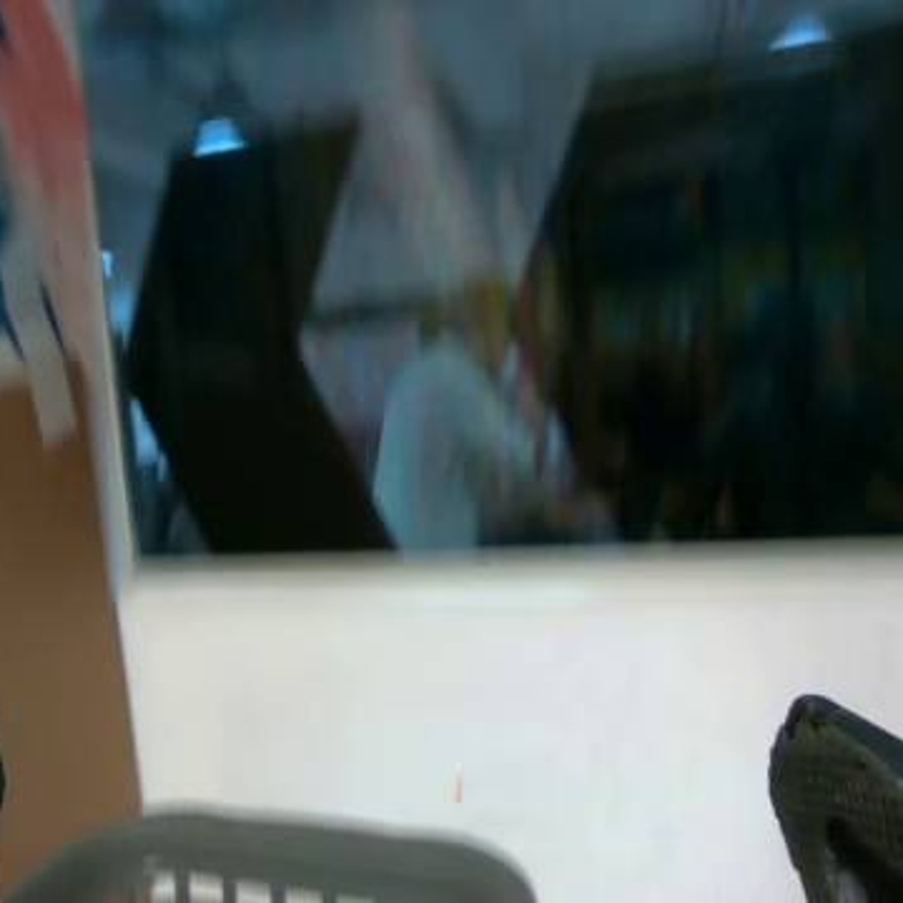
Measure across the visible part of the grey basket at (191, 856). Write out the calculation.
Real span ≈ 26.8 cm
Edges: (58, 857), (497, 857)
Span in pixels = 497 − 58 = 439 px
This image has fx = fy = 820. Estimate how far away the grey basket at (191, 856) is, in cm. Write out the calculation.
Depth = focal length × real span / span in pixels = 820 × 26.8 / 439 = 50.1 cm
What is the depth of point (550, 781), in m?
0.723
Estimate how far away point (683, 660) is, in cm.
67.7
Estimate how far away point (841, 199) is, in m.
0.631
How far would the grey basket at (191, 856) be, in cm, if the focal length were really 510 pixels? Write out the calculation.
Depth = focal length × real span / span in pixels = 510 × 26.8 / 439 = 31.1 cm
